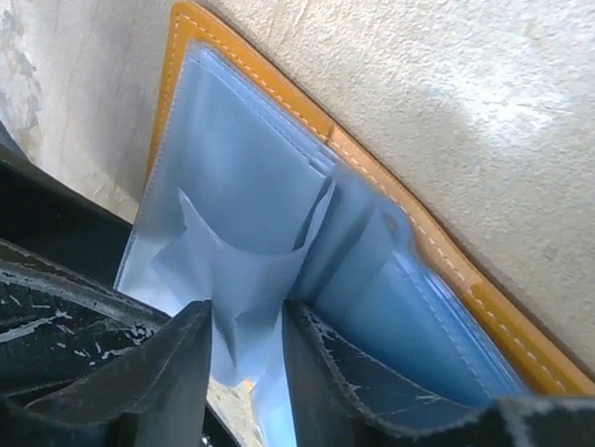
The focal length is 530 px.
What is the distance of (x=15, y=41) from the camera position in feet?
0.80

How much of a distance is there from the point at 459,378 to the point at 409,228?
0.03m

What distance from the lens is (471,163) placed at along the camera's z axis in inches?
3.95

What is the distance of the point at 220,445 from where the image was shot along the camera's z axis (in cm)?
22.2

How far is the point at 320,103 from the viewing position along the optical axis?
0.12m

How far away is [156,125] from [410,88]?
3.86 inches

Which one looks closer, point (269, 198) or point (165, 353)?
point (165, 353)

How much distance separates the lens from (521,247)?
99 mm

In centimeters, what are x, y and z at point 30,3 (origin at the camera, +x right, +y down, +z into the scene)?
(-11.5, -9.5, 21.5)

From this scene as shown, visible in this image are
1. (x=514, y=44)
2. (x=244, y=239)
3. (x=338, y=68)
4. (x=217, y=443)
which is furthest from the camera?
(x=217, y=443)

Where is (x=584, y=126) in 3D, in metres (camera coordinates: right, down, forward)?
(0.044, -0.015, 0.085)

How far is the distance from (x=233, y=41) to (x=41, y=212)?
0.08 m

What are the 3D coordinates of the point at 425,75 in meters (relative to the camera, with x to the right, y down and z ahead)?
(0.024, -0.028, 0.101)

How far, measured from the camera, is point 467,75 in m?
0.10

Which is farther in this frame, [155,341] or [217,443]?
[217,443]

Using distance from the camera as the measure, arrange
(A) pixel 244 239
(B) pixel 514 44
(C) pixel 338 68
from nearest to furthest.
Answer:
(B) pixel 514 44 < (C) pixel 338 68 < (A) pixel 244 239

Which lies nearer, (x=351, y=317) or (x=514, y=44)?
(x=514, y=44)

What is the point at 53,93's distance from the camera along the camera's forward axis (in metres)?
0.23

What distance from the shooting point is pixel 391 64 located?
105 mm

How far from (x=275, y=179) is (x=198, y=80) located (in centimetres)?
3.5

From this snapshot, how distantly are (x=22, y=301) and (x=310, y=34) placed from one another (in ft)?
0.30

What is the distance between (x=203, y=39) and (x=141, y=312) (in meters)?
0.07

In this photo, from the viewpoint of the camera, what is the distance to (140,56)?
167 millimetres
